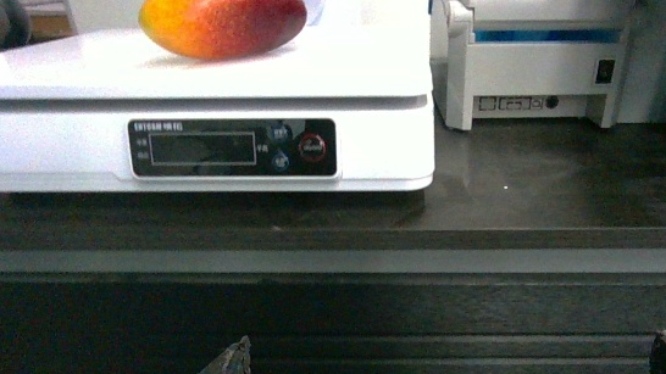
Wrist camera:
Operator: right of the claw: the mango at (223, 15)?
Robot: no
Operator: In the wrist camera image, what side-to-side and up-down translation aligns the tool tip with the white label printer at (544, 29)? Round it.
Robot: right 11 cm / up 2 cm
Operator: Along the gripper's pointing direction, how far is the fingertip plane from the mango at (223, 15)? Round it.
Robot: 29 cm
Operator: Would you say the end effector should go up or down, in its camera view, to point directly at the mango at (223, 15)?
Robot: up
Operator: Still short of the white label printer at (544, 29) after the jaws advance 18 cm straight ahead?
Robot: yes
